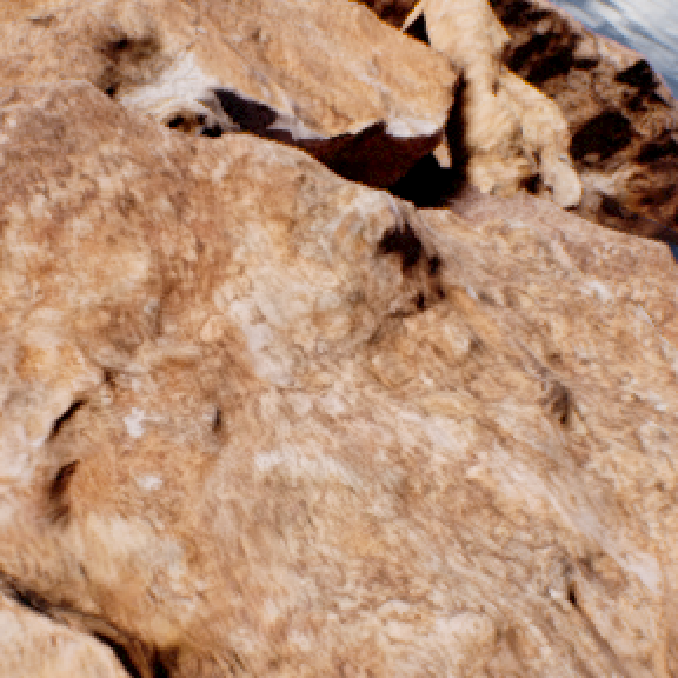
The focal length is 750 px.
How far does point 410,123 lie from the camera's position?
4178cm

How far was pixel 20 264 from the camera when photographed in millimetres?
19869

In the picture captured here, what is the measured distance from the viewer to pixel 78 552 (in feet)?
52.2

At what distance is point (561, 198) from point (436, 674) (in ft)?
142

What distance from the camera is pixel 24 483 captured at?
54.4ft

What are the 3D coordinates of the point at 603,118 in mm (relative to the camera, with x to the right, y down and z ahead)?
(21644, -17962, 66515)

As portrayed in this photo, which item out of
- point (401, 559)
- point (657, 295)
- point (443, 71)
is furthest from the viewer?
point (443, 71)

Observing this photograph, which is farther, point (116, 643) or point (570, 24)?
point (570, 24)

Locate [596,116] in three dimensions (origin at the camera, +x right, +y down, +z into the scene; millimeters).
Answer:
(20995, -18105, 66281)

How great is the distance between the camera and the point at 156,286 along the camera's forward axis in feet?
73.6

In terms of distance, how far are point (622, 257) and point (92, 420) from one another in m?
35.0

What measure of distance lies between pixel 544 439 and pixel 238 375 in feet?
34.2

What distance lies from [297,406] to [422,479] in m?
4.21

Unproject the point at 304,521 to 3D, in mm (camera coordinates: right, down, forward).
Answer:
(-942, 4786, 19230)

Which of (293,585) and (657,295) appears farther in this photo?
(657,295)

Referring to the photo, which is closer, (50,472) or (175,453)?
(50,472)

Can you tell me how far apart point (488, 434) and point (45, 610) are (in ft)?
48.5

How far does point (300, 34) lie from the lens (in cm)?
4353

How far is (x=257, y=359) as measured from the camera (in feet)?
75.2

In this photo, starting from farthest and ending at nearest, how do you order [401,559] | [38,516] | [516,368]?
[516,368]
[401,559]
[38,516]

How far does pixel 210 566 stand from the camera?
17.1 meters

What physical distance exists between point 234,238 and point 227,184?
2.39 meters

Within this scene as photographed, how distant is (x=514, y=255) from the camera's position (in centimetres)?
3742
